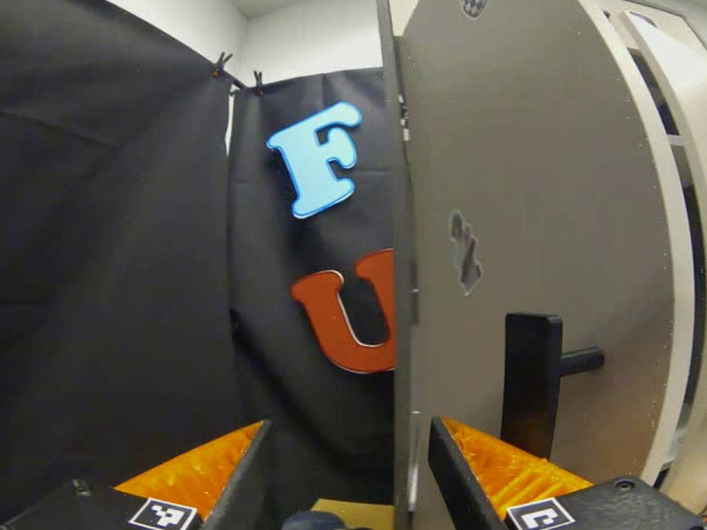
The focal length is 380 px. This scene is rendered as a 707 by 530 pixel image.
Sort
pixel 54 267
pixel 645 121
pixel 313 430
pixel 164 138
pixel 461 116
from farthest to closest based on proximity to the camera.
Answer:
1. pixel 313 430
2. pixel 164 138
3. pixel 54 267
4. pixel 461 116
5. pixel 645 121

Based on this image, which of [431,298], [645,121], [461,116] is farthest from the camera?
[431,298]

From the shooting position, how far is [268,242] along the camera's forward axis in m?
1.049

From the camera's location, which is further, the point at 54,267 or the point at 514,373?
the point at 54,267

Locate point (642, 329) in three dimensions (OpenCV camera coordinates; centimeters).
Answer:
(8.0, 2.1, 7.9)

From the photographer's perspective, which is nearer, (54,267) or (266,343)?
(54,267)

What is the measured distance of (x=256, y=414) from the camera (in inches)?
40.42

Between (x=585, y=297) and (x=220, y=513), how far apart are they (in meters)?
0.130

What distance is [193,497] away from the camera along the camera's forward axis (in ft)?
0.226

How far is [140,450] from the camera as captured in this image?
0.623 meters

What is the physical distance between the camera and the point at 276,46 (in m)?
1.548

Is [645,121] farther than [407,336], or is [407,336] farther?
[407,336]

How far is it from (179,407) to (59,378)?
346mm

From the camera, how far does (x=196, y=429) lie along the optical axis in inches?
31.81

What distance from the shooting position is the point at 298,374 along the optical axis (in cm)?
102.9

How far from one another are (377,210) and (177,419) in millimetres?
803

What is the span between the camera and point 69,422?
0.483 metres

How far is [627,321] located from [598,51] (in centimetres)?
9.9

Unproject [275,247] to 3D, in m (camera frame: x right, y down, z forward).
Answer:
(-0.224, -0.056, 1.048)

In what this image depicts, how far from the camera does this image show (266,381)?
1030 millimetres

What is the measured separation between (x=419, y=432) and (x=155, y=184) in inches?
31.25

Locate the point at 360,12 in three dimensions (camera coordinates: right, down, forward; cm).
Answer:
(2.2, -142.0, 143.5)

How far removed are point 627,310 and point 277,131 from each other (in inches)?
44.44
